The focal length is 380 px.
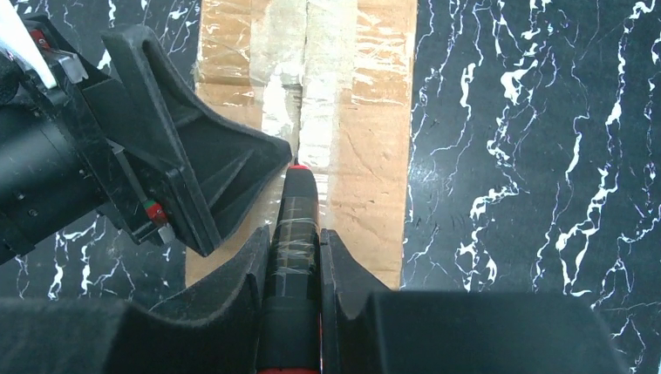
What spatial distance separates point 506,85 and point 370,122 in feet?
0.979

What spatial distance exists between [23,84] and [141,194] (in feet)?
0.204

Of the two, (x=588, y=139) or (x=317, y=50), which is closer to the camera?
(x=317, y=50)

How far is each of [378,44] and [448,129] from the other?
0.245 meters

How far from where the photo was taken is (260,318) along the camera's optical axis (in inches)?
4.31

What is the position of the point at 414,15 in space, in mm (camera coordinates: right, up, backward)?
(51, 104, -233)

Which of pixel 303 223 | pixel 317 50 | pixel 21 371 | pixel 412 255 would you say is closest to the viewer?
pixel 21 371

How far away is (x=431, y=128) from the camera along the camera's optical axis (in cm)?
44.9

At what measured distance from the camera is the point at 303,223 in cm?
14.5

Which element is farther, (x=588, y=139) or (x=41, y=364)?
(x=588, y=139)

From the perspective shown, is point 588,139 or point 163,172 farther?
point 588,139

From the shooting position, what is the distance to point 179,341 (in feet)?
0.151

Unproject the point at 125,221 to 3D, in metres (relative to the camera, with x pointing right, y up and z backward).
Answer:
(-0.091, -0.016, -0.164)

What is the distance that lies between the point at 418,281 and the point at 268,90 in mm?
308

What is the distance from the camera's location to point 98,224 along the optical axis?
17.20 inches

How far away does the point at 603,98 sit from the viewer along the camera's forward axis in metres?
0.455

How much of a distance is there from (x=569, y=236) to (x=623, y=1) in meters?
0.284

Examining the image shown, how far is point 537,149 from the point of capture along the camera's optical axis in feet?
1.483

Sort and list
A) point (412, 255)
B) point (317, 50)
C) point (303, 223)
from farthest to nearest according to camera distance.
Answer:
1. point (412, 255)
2. point (317, 50)
3. point (303, 223)

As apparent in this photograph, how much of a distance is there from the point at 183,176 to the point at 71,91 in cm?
4.9

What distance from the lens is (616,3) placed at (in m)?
0.457

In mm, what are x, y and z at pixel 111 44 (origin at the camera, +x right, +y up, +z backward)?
(-75, 49, -127)

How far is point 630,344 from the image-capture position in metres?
0.032
